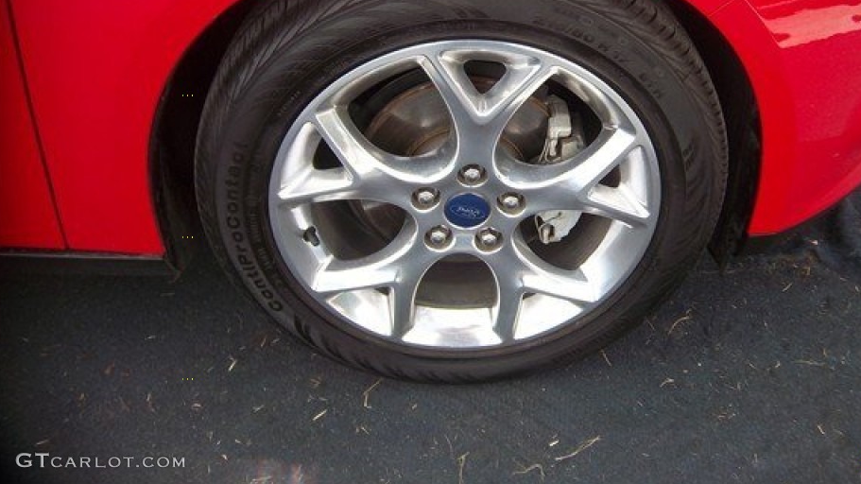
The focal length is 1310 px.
From the camera, how far is the wheel well at (x=222, y=32)? Use a full sentence.
The depth of the wheel well at (x=222, y=32) is 1.60 meters.
How far into the scene is the brake caliper at (x=556, y=154), counting from the camera? Use a full sentence.
As far as I can tell, the brake caliper at (x=556, y=154) is 1.71 meters from the camera.
How far apart, point to point, are the wheel well at (x=222, y=32) and the black tire at (x=455, y=9)? Use a full sentence.
The actual distance between the wheel well at (x=222, y=32) and the black tire at (x=455, y=9) is close to 0.30 meters.
how far away is point (x=220, y=349) from the camera in this shot
Use a full sentence.
In camera coordinates, point (x=220, y=349) has a depth of 1.83 meters.
Tell me how far it is between point (x=359, y=73) and the brake caliper at (x=556, y=154). Use a full sentence.
The 3D distance between point (x=359, y=73) and the brake caliper at (x=556, y=154) comes to 0.31 meters.
